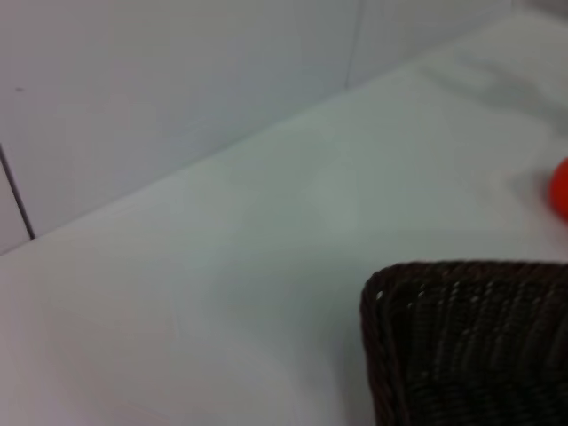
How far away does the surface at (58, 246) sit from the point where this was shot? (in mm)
450 mm or so.

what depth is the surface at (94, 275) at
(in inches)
It's 17.1 in away.

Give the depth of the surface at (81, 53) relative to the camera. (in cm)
About 36.6 cm from the camera.

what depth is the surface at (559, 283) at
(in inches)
Its depth is about 14.5 in.

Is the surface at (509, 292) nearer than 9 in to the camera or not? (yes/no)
No.

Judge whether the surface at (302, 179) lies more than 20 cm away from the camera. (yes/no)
Yes.

